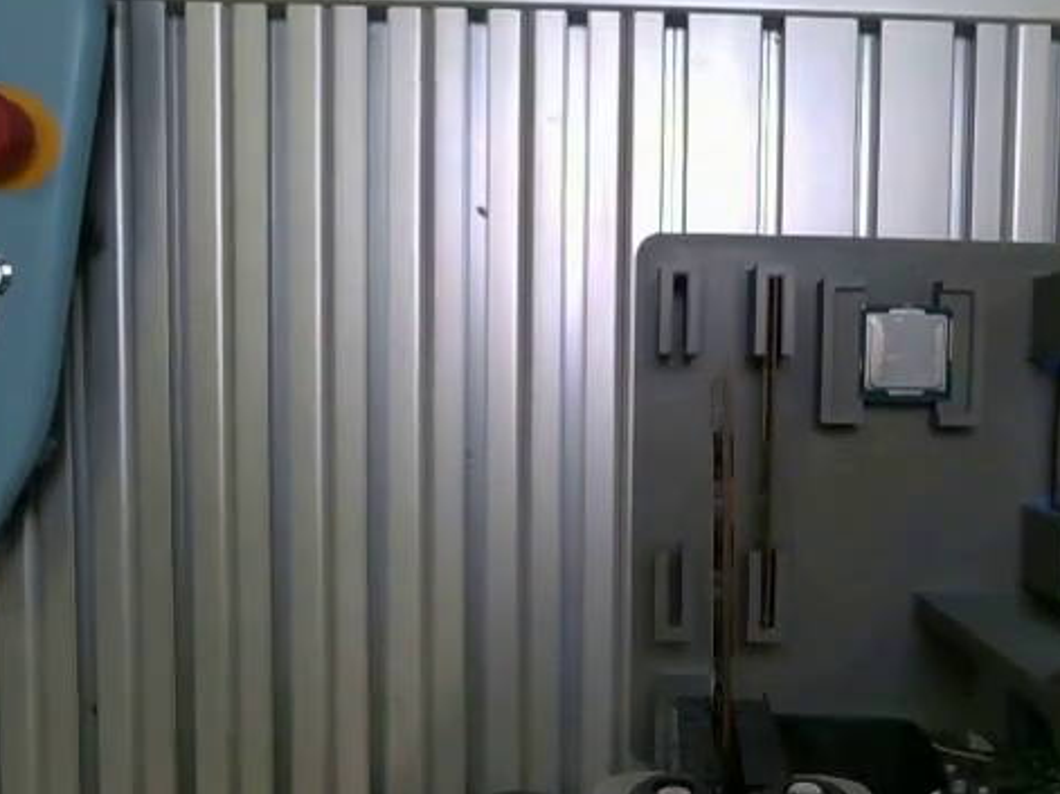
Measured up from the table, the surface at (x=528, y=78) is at 0 cm.
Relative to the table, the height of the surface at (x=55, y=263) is 3 cm.
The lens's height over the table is 36 cm.
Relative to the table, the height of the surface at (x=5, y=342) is 3 cm.
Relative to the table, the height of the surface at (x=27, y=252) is 3 cm.
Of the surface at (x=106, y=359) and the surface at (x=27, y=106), the surface at (x=27, y=106) is higher.
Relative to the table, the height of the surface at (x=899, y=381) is 2 cm.
